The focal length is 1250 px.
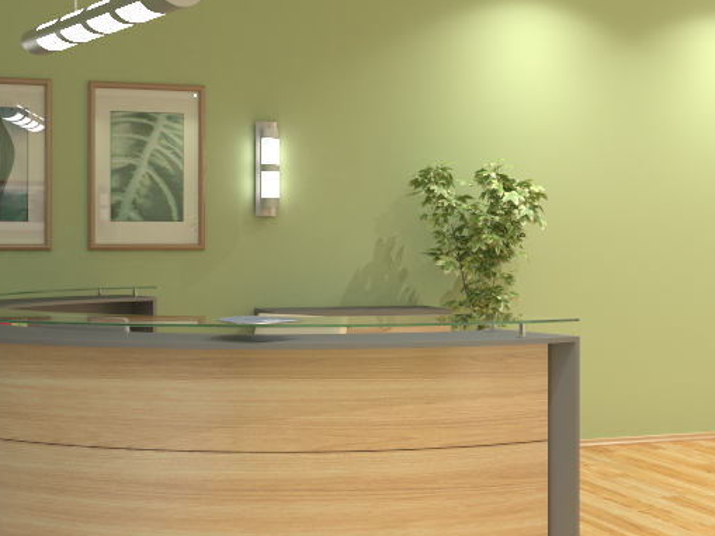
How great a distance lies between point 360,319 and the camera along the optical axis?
411 centimetres

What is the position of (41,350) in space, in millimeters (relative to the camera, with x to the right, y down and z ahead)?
(-1038, 270, 4089)

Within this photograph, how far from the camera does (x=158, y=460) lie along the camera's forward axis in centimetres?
397

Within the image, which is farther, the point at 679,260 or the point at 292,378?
the point at 679,260

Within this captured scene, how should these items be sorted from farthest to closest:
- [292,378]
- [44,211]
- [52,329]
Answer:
[44,211]
[52,329]
[292,378]

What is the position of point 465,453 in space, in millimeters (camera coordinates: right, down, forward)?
(349, 601, 4046)

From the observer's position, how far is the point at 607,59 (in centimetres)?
843

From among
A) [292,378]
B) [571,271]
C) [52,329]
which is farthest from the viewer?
[571,271]

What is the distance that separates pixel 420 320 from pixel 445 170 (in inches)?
152

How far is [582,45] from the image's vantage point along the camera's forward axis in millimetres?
8366

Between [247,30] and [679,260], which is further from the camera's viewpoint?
[679,260]

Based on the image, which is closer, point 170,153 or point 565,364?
point 565,364

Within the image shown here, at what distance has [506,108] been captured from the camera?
8195 millimetres

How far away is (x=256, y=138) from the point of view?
25.0 feet

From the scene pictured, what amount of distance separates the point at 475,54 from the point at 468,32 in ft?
0.47

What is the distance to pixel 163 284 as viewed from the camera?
294 inches

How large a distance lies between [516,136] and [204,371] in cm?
471

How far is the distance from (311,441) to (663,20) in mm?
5628

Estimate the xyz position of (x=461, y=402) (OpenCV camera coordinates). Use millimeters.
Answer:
(335, 433, 4037)

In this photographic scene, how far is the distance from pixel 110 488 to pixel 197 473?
0.30m

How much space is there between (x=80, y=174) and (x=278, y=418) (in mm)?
3771

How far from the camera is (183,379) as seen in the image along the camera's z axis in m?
3.95

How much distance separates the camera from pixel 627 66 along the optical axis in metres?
8.48
